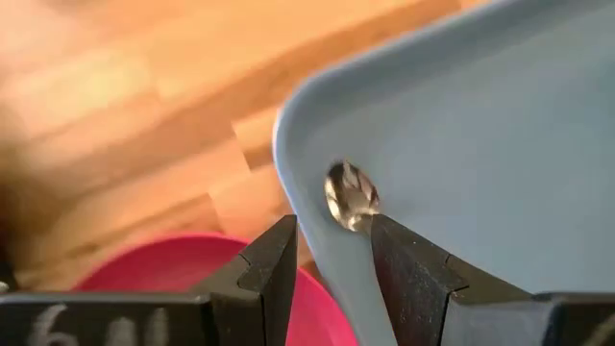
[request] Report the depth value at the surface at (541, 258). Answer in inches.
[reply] 10.8 in.
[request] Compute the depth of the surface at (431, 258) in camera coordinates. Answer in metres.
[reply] 0.073 m.
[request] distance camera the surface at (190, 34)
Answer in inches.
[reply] 10.7 in.
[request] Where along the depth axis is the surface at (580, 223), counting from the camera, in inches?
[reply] 10.8 in.
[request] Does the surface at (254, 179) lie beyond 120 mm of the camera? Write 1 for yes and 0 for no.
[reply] 1
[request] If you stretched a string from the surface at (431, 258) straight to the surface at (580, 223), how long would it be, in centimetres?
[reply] 29.5 cm.
